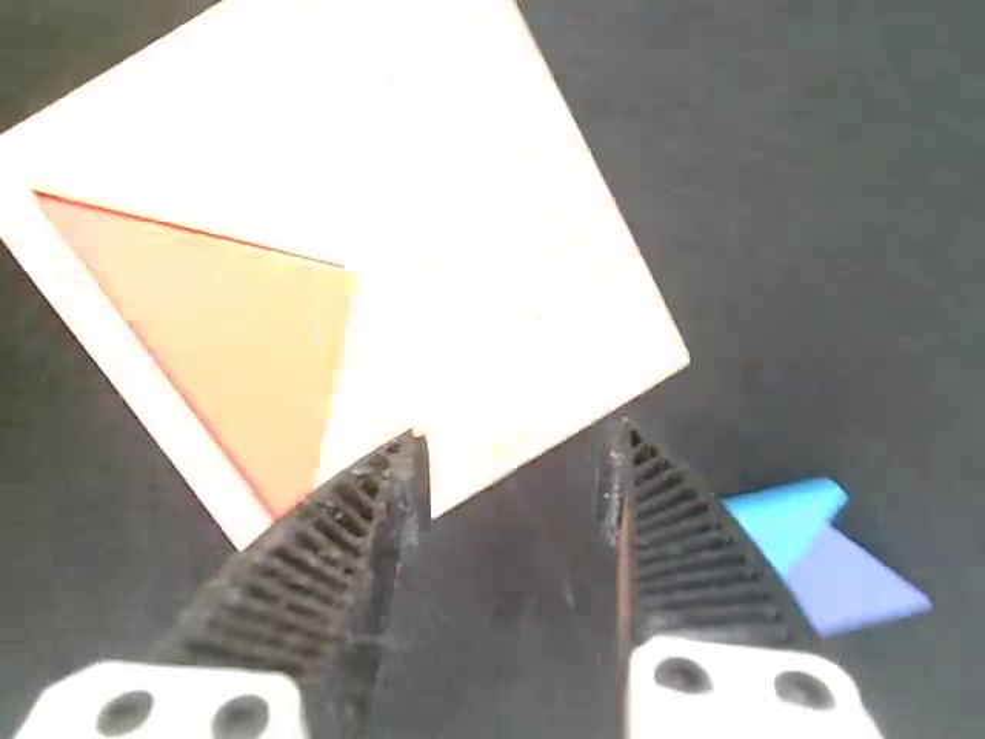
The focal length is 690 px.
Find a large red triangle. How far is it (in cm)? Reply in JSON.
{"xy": [240, 322], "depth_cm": 17.1}
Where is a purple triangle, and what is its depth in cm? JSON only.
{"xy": [847, 591], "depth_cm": 20.7}
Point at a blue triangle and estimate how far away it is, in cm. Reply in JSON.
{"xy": [785, 516], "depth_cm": 19.8}
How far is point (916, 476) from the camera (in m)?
0.211
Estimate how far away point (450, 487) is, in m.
0.189
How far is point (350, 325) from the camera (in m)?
0.177
